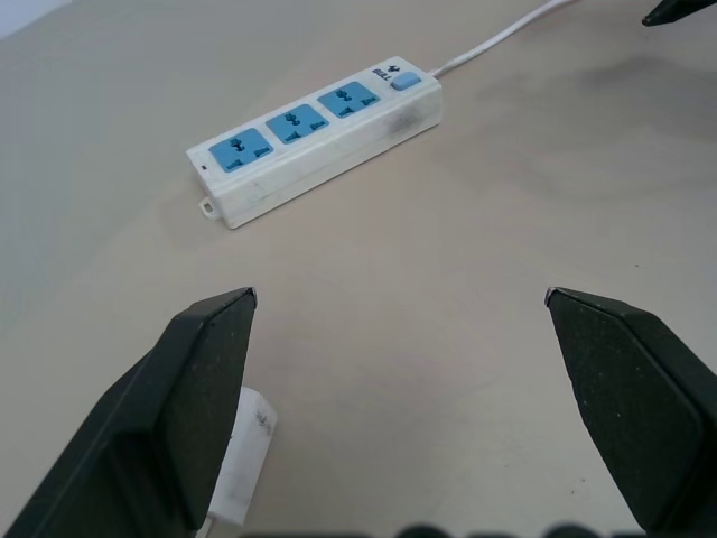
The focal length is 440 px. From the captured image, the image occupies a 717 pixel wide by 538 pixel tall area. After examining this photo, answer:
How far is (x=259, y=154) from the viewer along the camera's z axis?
266 millimetres

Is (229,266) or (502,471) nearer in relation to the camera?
(502,471)

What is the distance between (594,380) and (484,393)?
0.11 metres

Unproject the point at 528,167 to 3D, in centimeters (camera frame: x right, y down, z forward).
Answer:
(10.3, -6.3, 26.7)

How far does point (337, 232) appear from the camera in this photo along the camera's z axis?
25.3cm

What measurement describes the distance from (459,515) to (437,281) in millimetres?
106

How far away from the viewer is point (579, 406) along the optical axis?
0.09 metres

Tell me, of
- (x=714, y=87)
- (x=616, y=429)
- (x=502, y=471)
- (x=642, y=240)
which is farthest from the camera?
(x=714, y=87)

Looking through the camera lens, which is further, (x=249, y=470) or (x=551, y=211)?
(x=551, y=211)

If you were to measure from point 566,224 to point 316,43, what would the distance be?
0.867 ft

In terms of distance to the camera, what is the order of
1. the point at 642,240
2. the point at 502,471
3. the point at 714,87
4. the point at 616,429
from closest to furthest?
the point at 616,429 → the point at 502,471 → the point at 642,240 → the point at 714,87

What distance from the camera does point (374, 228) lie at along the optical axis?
0.25 metres

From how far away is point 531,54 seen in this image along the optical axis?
33.5 cm

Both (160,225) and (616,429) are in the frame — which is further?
(160,225)

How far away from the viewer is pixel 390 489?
0.17 metres

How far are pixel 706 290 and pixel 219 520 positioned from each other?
0.24 m

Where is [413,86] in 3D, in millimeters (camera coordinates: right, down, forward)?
(37, -121, 289)

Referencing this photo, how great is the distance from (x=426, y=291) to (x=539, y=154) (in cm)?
12.5

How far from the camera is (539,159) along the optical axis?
0.27 metres

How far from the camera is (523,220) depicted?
0.799 feet

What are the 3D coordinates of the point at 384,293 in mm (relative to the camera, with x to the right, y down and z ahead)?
(14, 11, 224)

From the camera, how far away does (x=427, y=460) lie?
6.89 inches

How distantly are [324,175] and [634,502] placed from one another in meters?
0.24
